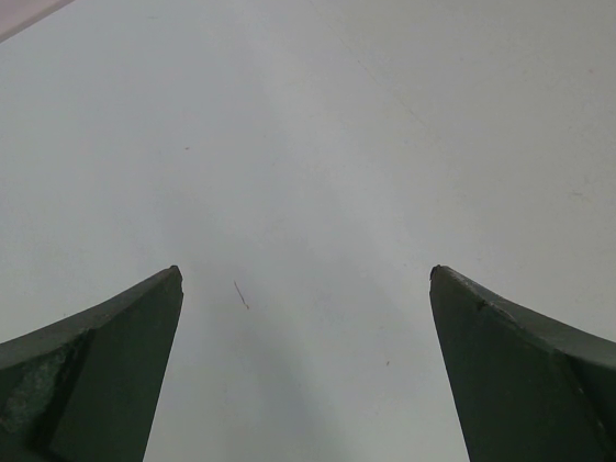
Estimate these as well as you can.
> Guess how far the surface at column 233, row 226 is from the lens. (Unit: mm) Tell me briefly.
Around 362 mm.
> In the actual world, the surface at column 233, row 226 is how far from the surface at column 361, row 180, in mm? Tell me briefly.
114 mm or so.
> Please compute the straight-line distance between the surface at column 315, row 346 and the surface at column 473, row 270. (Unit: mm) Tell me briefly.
Somewhere around 131 mm.
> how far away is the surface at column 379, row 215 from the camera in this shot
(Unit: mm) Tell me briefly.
Somewhere near 342 mm.
